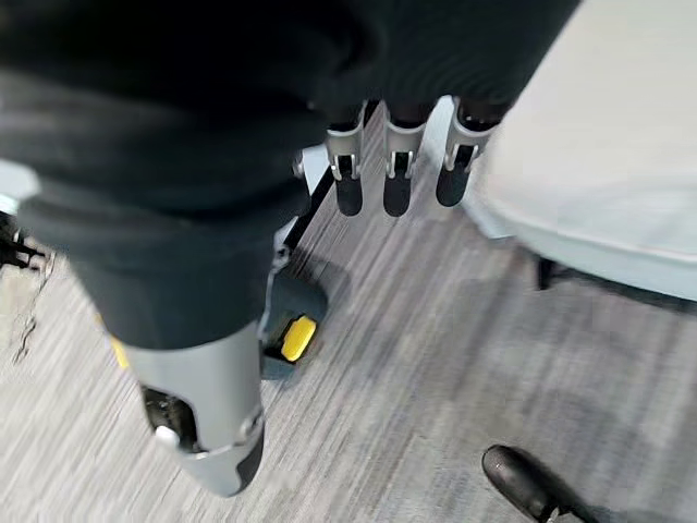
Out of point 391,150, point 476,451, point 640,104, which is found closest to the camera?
point 391,150

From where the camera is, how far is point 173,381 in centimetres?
6.4

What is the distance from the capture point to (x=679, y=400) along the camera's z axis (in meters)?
0.480

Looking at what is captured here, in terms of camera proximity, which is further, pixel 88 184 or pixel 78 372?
pixel 78 372

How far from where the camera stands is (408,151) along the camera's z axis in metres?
0.149

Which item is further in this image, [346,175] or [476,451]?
[476,451]

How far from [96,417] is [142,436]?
0.178 meters

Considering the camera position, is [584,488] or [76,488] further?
[76,488]

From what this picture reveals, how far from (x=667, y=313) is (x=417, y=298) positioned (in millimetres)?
403

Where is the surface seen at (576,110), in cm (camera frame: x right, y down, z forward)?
(21.2, -14.5, 29.8)

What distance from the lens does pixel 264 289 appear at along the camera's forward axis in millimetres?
67

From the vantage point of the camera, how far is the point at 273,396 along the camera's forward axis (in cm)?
95.6

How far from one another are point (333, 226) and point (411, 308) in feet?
1.275

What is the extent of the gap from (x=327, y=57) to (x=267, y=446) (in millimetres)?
998

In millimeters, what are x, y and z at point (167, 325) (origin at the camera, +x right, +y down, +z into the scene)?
(-28, 8, 58)

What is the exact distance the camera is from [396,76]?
55mm

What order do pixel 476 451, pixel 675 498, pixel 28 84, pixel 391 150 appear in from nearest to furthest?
pixel 28 84 < pixel 391 150 < pixel 675 498 < pixel 476 451

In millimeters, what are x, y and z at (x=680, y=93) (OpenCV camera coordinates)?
(259, -137, 249)

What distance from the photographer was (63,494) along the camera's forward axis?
3.370 ft

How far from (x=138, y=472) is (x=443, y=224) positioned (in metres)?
1.059

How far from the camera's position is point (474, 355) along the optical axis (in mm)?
654

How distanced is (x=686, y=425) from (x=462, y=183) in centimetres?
59.2

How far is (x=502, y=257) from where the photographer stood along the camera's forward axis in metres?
0.681
